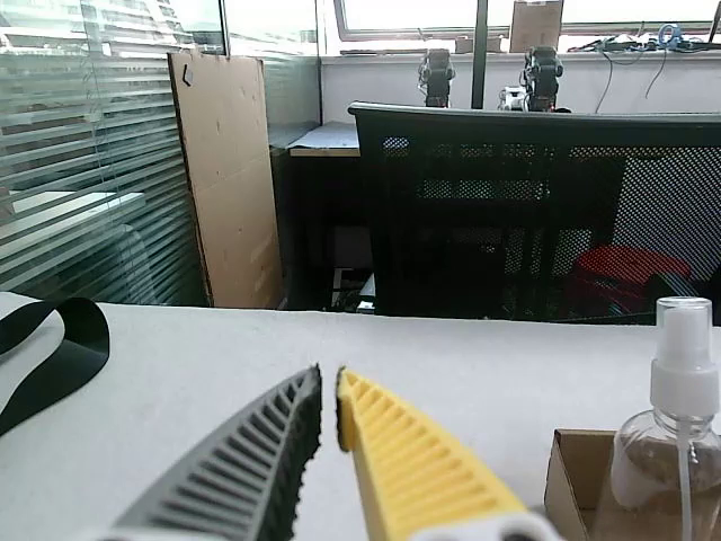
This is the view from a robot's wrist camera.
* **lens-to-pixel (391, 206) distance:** 66.2cm.
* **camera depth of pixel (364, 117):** 61.5cm.
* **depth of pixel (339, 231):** 163.0cm.
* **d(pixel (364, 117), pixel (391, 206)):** 11.8cm.
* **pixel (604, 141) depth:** 59.2cm.
